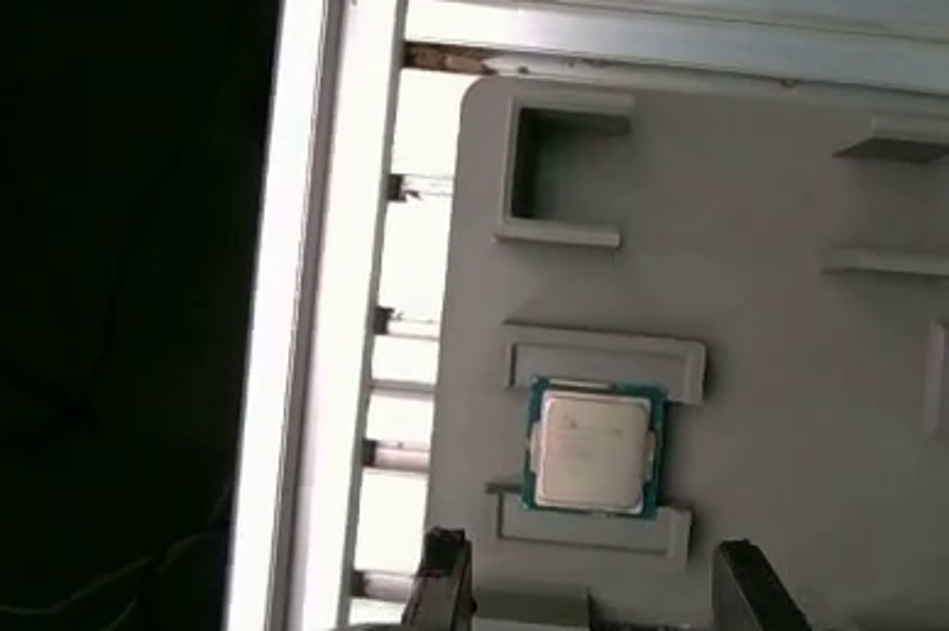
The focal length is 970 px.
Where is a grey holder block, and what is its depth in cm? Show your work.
Pixel: (539, 350)
Edge pixels: (505, 354), (702, 374)
Size in the image = √((702 - 505)² + (374 - 354)²) = 198 px
True size ≈ 5.5 cm
Distance = focal length × true size / size in the image = 970 × 5.5 / 198 = 26.9 cm
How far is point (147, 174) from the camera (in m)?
1.142
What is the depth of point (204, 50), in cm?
114.0
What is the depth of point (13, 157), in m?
1.143
